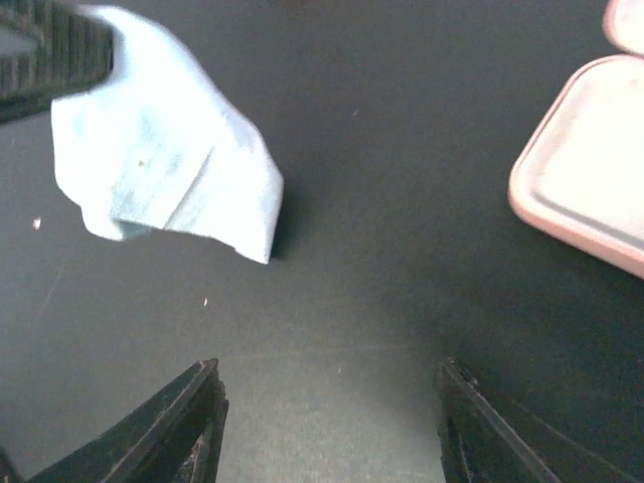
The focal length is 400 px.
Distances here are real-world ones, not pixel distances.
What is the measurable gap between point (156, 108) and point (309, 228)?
0.297 ft

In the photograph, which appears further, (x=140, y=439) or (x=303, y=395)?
(x=303, y=395)

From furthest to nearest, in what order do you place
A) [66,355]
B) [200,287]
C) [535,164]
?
[66,355] → [200,287] → [535,164]

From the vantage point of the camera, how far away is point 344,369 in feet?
0.540

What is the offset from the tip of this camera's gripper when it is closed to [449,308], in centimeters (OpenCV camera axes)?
(4.9, -0.7, 6.0)

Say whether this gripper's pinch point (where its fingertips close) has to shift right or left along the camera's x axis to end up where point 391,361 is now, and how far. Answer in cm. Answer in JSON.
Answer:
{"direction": "right", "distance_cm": 2.7}

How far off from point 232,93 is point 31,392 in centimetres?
21.3

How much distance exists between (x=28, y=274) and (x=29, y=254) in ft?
0.048

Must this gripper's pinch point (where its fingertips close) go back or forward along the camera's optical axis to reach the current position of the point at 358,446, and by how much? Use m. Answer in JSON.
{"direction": "forward", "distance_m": 0.059}

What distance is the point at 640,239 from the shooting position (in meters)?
0.136

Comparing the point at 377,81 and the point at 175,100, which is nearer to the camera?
the point at 175,100

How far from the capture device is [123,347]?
0.696 feet

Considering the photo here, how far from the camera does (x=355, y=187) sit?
0.606ft

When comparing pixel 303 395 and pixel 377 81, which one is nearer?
pixel 303 395

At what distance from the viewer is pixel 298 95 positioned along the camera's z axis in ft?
0.696

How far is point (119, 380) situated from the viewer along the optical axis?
207mm

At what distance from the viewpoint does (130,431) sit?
6.3cm

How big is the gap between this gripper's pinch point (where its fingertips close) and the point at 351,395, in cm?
7.2

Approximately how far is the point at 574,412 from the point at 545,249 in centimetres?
5.7

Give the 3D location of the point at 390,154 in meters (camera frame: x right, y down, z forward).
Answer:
(0.034, -0.041, 0.183)

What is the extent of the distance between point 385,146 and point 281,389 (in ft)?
0.395

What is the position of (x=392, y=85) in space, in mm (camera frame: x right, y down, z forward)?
(37, -77, 192)

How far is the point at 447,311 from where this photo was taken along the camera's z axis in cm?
15.5

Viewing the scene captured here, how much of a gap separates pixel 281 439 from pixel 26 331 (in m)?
0.187

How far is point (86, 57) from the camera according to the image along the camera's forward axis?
0.102 meters

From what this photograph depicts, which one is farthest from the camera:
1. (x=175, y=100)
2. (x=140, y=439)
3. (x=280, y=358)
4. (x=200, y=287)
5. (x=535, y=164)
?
(x=200, y=287)

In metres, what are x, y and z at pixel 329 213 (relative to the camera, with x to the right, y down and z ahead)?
(0.005, -0.014, 0.187)
